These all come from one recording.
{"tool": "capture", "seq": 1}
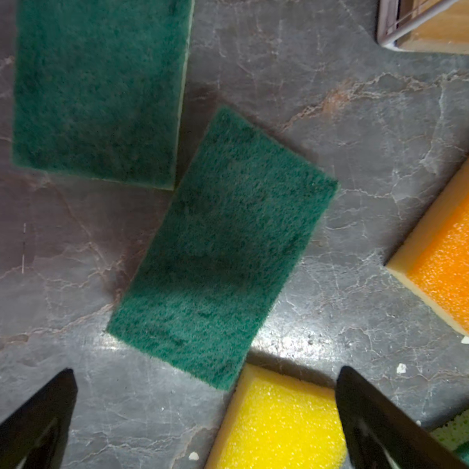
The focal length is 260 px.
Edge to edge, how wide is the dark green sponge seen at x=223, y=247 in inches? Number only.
2.6

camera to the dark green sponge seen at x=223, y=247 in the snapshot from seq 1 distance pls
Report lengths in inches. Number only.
5.0

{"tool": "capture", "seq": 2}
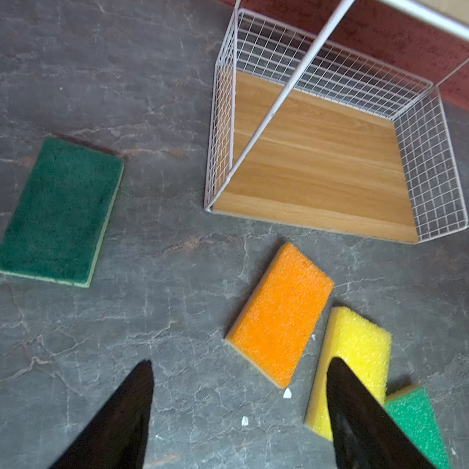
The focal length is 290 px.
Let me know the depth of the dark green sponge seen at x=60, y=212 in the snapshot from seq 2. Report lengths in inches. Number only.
9.7

